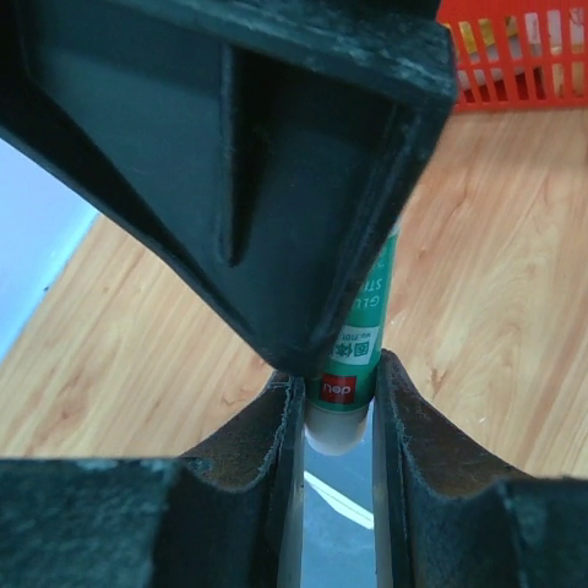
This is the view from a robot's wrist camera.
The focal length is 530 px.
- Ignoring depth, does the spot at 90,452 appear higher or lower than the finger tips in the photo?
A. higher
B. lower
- B. lower
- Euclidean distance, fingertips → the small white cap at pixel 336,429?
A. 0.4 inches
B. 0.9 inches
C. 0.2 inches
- B. 0.9 inches
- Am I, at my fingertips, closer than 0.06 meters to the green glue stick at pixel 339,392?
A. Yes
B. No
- A. Yes
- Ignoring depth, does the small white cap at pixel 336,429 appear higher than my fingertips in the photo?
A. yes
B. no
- B. no
